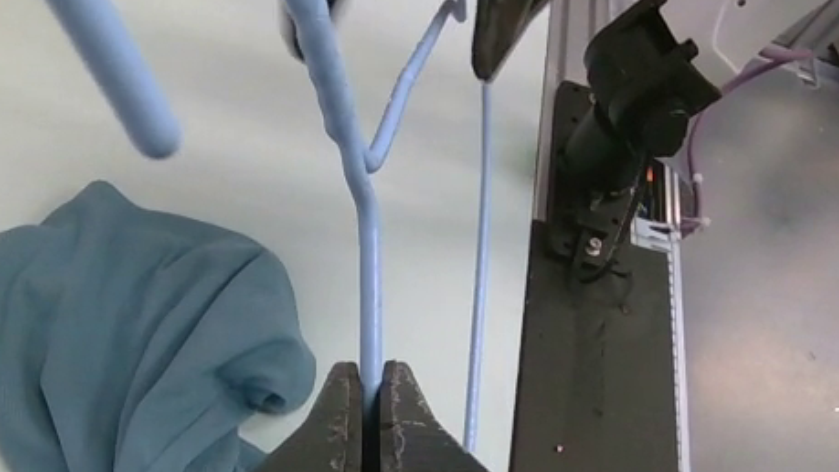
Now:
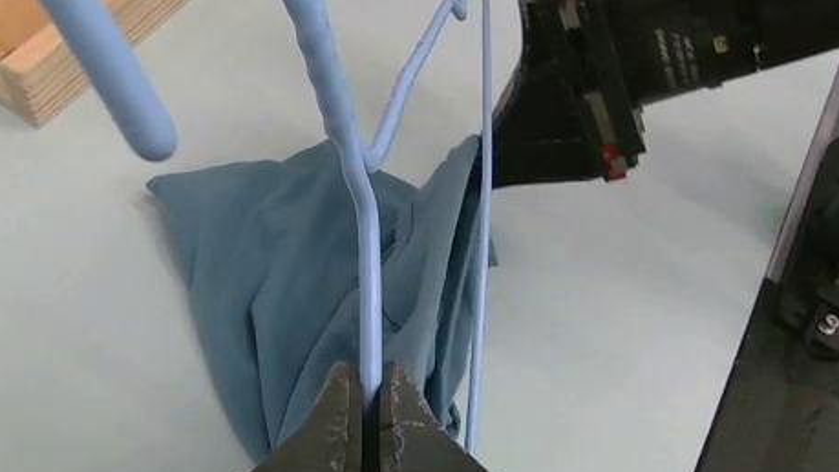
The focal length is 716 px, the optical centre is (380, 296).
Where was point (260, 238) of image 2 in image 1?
[32, 307]
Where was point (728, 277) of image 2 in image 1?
[500, 227]
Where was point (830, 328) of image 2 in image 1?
[596, 249]
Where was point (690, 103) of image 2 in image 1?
[429, 78]
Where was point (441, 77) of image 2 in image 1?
[187, 103]
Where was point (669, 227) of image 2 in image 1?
[439, 195]
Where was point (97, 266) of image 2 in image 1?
out of view
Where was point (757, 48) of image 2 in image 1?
moved
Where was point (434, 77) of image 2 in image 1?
[180, 104]
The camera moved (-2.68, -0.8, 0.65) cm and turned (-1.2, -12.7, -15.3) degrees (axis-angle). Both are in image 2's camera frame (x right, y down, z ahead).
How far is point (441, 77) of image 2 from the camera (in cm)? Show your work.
Same point in image 1: (187, 103)
Lens distortion: small
With the camera's turn undone = (187, 103) rotated by (1.2, 12.7, 15.3) degrees = (406, 70)
Parallax in x = 406 - 441 = -35 px
Pixels from centre = 406 - 380 = 26 px
Depth = (focal length × move right - pixels from centre × move ahead) / parallax = (716 × (-2.68) - 26 × 0.65) / (-35) = (-1918.88 - 16.9) / (-35) = -1935.78 / (-35) = 55.3 cm
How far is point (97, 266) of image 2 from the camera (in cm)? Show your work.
Same point in image 1: out of view, so can't triangulate
Depth by eye ≈ 43.3 cm
